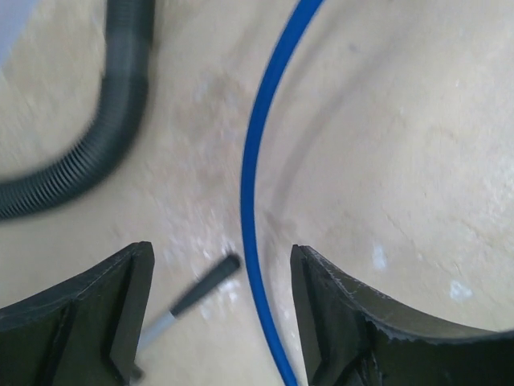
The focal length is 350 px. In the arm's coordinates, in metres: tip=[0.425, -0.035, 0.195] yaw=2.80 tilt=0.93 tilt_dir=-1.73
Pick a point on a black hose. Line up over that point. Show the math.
Black hose: pixel (2, 200)
Where the gripper would land: (274, 233)
Error right in the image: about -0.261 m
Error up in the image: about 0.029 m
Image right, in the arm's axes = (cos(yaw), sin(yaw)) = (cos(2.80), sin(2.80)) = (-0.942, 0.335)
Image up, in the arm's axes = (-sin(yaw), cos(yaw)) = (-0.335, -0.942)
Move = error right * image right + error up * image up = -0.261 * (-0.942, 0.335) + 0.029 * (-0.335, -0.942) = (0.236, -0.115) m
Target = tip + move = (0.425, -0.035) + (0.236, -0.115) = (0.661, -0.150) m
Length of the move = sqrt(0.236^2 + (-0.115)^2) = 0.263 m
Lined up before the move (within 0.02 m)? 0.263 >= 0.02, so no
